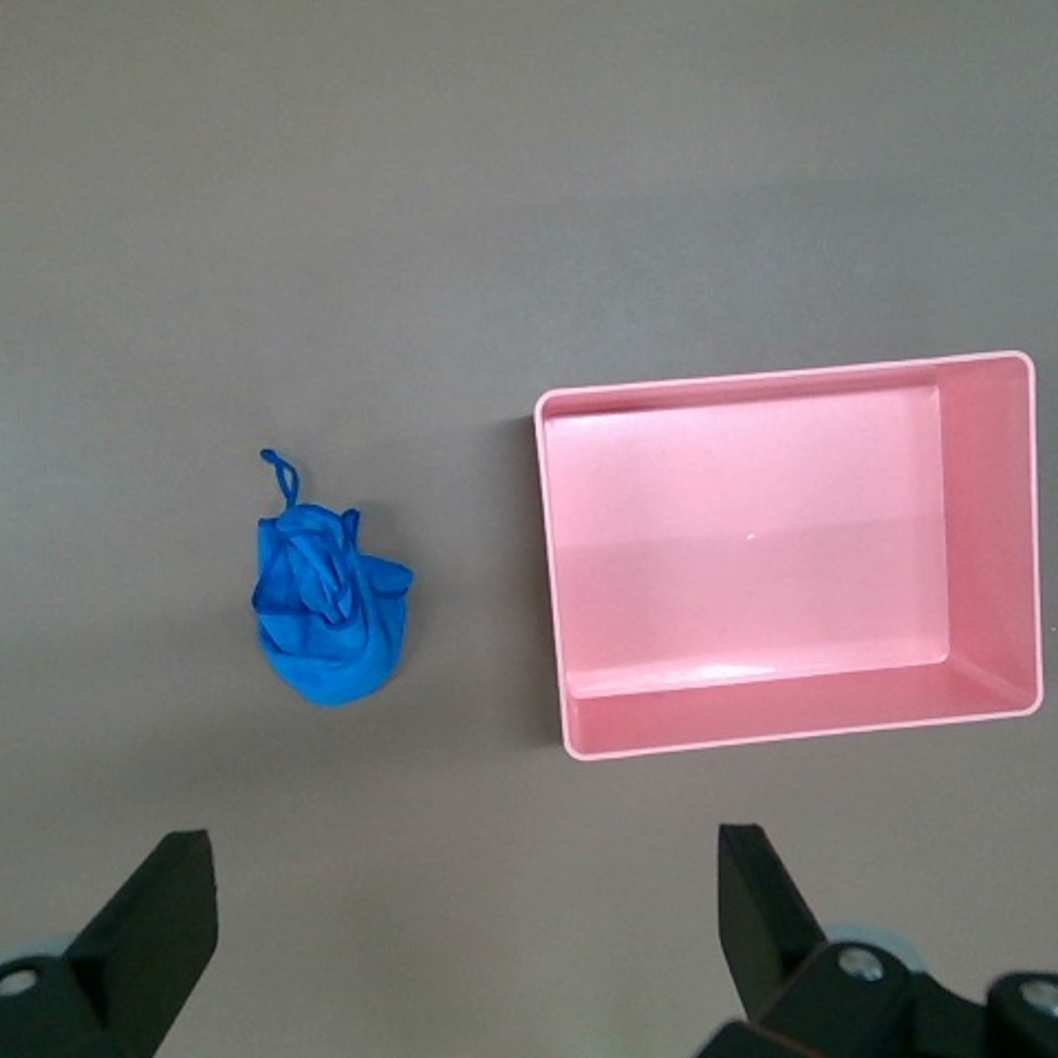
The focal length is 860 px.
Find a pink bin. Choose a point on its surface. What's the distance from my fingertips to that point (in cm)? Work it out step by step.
Where the fingertips would meet: pixel (467, 843), depth: about 16.4 cm
Pink bin: pixel (794, 552), depth: about 63.8 cm
Ahead = object depth - fingertip depth = 63.8 - 16.4 = 47.4 cm
Right of the fingertips: about 21.4 cm
Down from the fingertips: about -4.5 cm
Distance = sqrt(ahead^2 + right^2 + down^2) = sqrt(47.4^2 + 21.4^2 + (-4.5)^2) = 52.2 cm
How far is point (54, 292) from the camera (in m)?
0.606
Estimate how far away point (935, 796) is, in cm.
66.5
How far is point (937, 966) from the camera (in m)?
0.681
